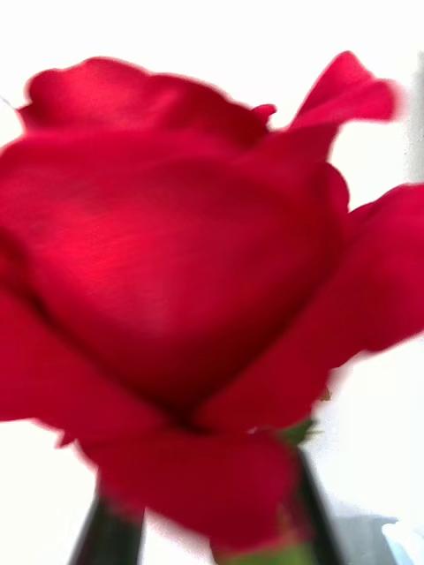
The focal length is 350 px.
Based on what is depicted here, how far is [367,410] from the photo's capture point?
117mm

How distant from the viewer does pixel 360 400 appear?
4.55 inches

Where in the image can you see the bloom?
[185,291]

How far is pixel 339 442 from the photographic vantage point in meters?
0.117

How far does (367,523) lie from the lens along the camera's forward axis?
122mm

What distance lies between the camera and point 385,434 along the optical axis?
0.384ft

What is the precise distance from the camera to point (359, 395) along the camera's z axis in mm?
115

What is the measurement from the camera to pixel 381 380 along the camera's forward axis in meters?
0.115

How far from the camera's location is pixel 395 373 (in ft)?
0.376
